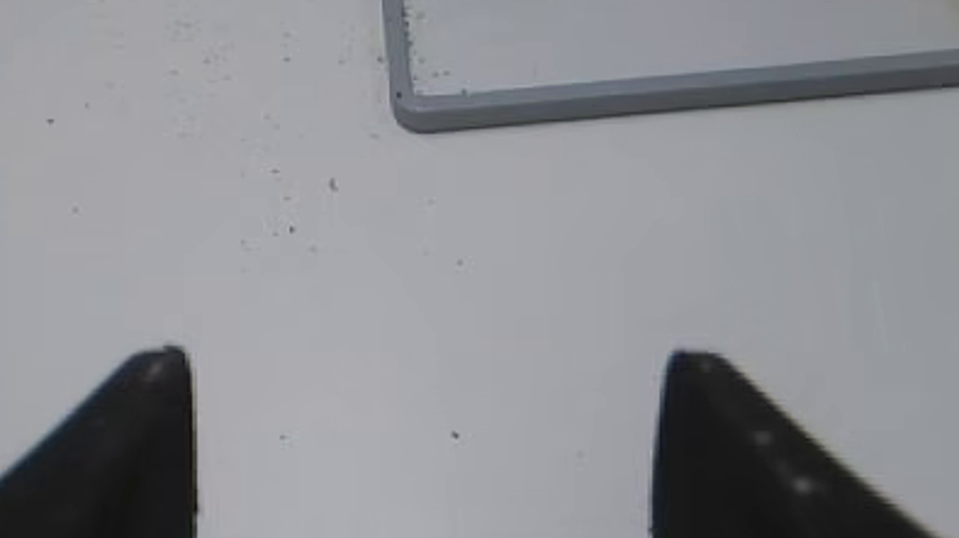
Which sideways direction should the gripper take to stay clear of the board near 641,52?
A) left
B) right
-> A)
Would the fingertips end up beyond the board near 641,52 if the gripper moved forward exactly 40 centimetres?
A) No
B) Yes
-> B)
